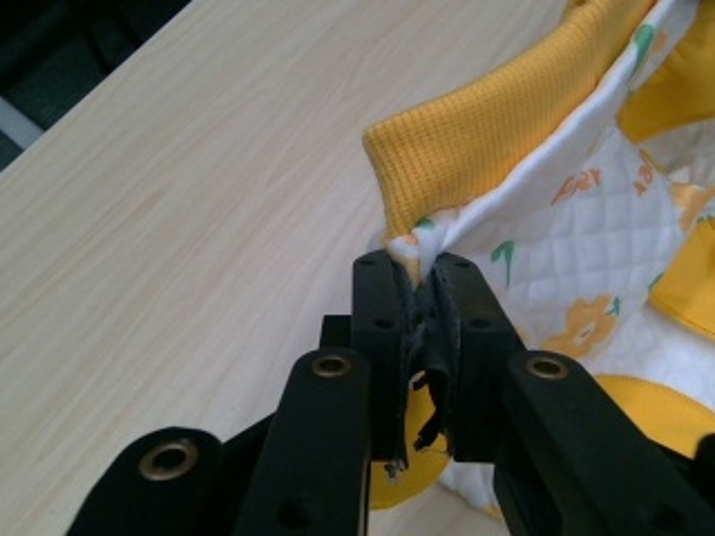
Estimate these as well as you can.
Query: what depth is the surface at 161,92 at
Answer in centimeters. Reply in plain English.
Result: In camera coordinates, the surface at 161,92 has a depth of 33.4 centimeters.
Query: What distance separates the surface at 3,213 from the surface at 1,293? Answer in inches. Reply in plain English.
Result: Going straight from the surface at 3,213 to the surface at 1,293 covers 2.4 inches.
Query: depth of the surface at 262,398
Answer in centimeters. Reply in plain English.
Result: The depth of the surface at 262,398 is 22.6 centimeters.
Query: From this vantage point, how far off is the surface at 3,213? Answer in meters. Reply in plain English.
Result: The surface at 3,213 has a depth from the camera of 0.310 meters.
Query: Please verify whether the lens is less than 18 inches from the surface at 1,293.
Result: Yep
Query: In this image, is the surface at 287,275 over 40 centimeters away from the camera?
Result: Nope
